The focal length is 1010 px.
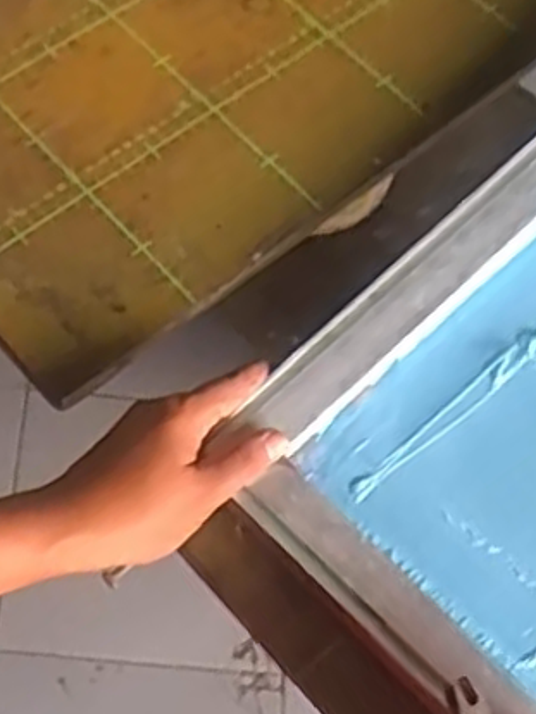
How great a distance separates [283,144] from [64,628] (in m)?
0.938

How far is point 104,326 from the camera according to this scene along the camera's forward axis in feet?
1.840

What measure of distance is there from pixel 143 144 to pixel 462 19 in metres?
0.236

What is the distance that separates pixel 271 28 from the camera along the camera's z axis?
0.683 meters

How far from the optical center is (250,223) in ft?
1.990

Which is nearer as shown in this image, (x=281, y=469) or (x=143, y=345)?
(x=281, y=469)

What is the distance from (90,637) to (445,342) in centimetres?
95.9

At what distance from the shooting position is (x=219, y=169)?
62.4cm

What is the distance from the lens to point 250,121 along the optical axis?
0.645 metres

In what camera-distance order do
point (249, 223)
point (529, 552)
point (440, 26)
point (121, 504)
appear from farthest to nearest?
1. point (440, 26)
2. point (249, 223)
3. point (529, 552)
4. point (121, 504)

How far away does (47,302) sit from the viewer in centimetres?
56.4

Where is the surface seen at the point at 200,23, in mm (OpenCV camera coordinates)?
(-46, -219, 676)

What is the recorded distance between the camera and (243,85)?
657mm

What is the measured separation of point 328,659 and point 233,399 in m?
0.136

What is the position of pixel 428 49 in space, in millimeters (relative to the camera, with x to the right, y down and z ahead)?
(102, -199, 687)

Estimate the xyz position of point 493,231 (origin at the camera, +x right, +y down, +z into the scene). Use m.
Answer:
(0.121, -0.067, 0.577)

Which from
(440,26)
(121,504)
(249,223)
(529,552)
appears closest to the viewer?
(121,504)

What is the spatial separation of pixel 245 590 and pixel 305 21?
385mm

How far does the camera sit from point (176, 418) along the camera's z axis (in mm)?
489

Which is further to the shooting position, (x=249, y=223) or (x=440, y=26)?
(x=440, y=26)

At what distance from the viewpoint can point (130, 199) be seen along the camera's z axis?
60.2 cm

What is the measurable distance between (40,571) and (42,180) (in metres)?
0.252

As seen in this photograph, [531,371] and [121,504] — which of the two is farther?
[531,371]
